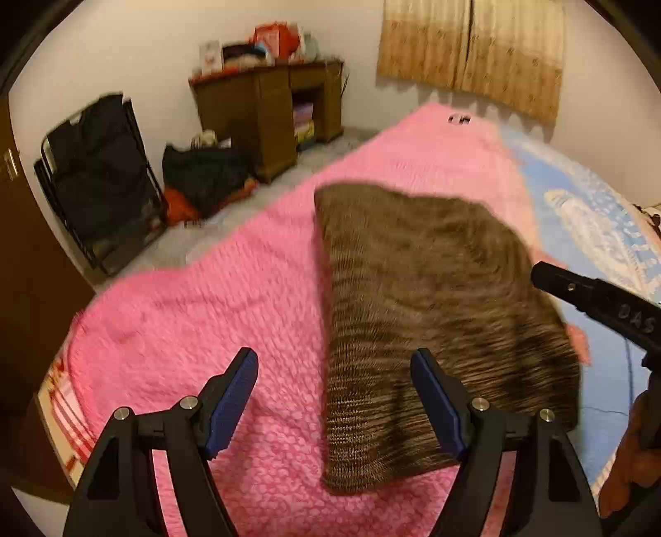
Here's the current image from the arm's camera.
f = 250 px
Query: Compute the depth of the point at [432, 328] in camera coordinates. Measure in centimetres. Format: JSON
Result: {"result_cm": 13.8}
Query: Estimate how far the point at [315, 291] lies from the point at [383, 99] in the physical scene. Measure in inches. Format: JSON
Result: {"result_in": 87.8}
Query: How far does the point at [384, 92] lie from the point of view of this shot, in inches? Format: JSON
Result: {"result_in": 65.0}
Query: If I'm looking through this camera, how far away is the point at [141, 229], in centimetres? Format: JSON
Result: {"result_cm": 104.7}
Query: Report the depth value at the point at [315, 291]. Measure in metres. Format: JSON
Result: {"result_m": 0.189}
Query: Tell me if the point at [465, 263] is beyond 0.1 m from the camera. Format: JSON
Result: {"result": true}
